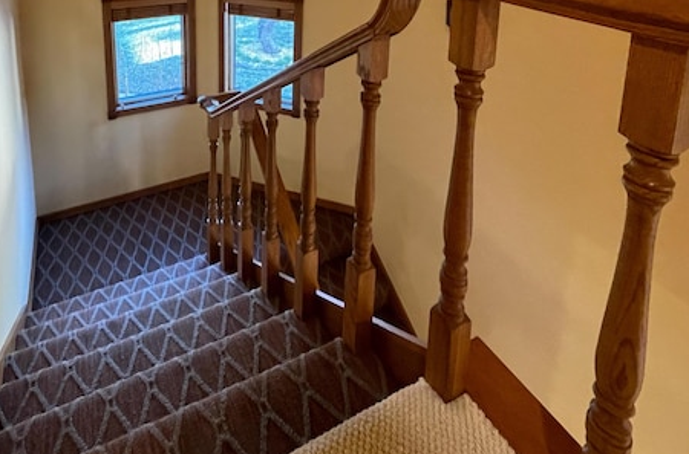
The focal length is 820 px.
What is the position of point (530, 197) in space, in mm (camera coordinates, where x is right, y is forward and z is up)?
(802, 3509, 125)

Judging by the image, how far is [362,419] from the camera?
1.60 meters

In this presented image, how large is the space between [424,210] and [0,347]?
2.18 meters

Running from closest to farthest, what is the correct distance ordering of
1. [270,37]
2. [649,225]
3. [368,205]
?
[649,225] → [368,205] → [270,37]

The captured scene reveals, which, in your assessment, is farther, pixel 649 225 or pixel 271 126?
pixel 271 126

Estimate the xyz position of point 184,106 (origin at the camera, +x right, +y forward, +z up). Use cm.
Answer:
(-117, 604, 88)

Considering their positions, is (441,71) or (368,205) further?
(441,71)

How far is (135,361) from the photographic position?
2773 mm

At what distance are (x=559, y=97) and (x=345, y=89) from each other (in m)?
2.04

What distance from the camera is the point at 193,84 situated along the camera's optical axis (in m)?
6.01

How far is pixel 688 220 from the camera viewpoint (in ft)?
8.99

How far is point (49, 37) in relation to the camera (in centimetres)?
527

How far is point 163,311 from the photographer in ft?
11.1

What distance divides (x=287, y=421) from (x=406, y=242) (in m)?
2.68

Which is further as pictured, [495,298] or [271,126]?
[495,298]

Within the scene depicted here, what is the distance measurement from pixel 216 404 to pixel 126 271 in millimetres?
3268

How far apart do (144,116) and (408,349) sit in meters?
4.36

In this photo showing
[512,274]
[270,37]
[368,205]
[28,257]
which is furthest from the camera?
[270,37]

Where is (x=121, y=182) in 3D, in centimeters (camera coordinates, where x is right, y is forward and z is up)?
(-160, 590, 32)

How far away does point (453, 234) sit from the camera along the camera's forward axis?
1575mm

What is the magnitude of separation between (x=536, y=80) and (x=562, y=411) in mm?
1443

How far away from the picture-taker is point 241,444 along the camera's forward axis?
75.0 inches

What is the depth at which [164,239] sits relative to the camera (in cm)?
549
